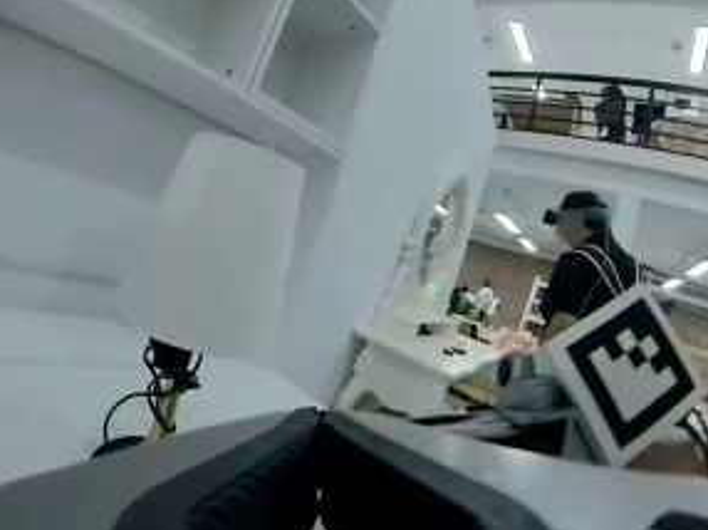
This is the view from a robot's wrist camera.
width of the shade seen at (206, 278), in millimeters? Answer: Around 116 millimeters, I'd say.
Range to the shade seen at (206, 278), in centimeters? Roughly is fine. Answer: It's about 29 centimeters away.
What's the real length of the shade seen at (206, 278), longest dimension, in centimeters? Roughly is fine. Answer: I'd say 17 centimeters.
